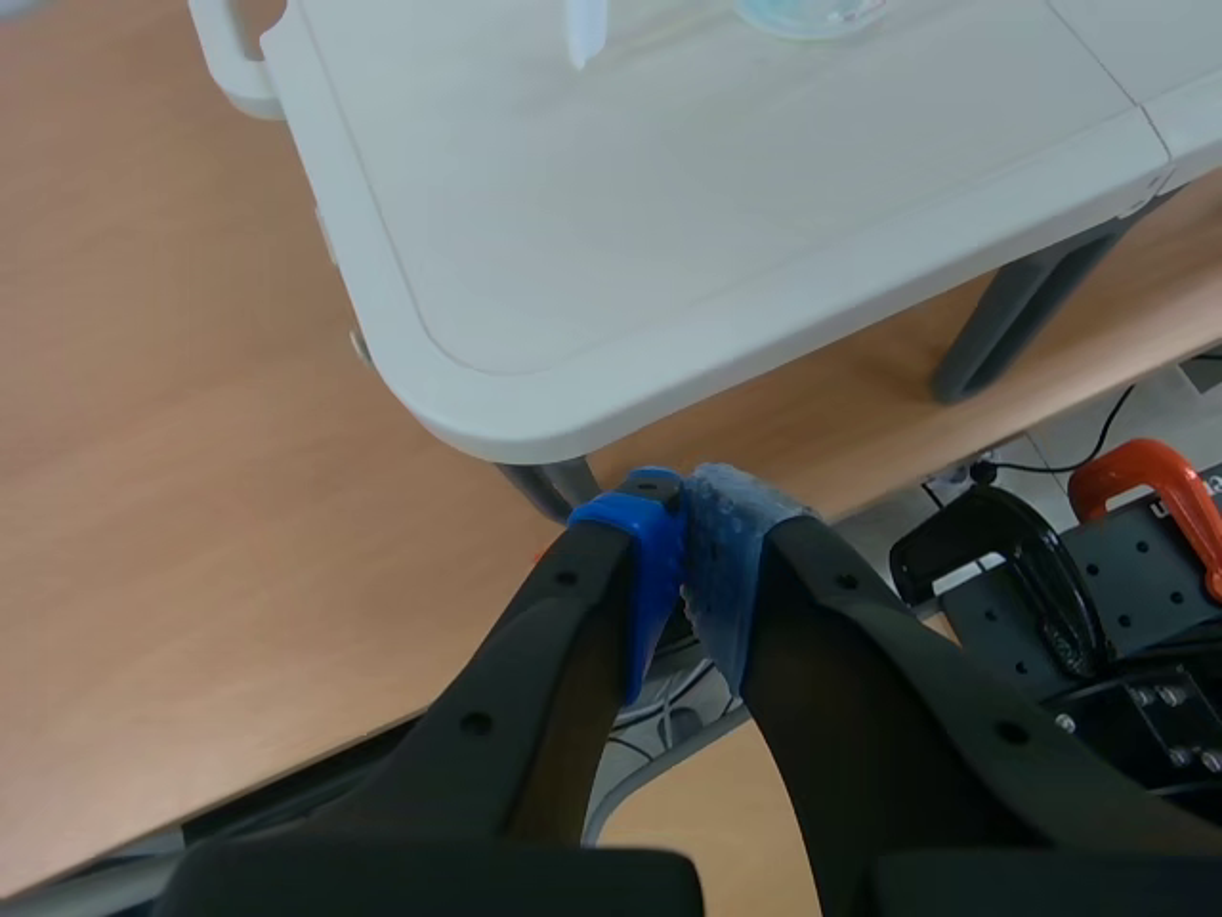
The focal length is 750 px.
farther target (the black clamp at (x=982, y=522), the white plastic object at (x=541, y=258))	the black clamp
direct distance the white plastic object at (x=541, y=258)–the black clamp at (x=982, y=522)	31 centimetres
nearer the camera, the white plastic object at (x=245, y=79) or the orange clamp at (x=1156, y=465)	the white plastic object
